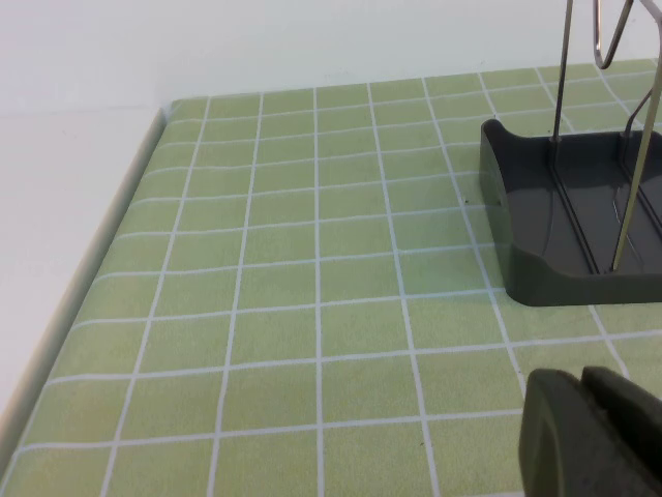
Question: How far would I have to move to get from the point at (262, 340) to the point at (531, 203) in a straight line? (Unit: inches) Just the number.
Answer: 7.8

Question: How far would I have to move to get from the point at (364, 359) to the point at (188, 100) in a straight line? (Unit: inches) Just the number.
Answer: 13.5

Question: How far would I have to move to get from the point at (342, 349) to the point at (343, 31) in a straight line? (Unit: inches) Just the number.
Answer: 12.5

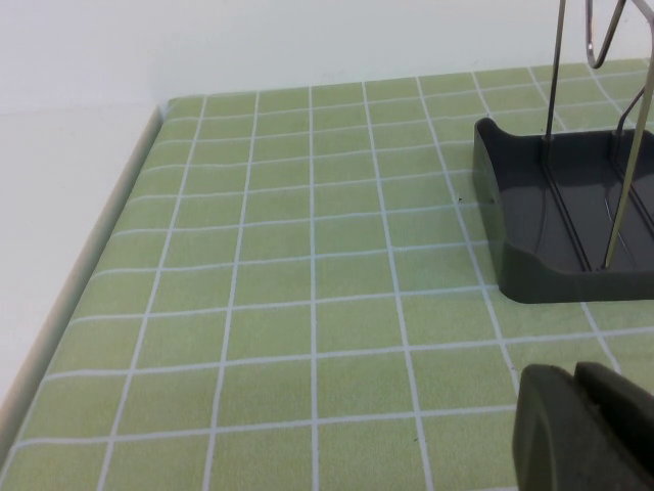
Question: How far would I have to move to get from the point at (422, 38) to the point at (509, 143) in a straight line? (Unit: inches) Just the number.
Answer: 6.2

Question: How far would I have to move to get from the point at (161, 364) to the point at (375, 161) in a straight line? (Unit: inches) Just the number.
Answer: 8.7

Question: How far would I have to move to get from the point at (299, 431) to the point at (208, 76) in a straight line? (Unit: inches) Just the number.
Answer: 14.7

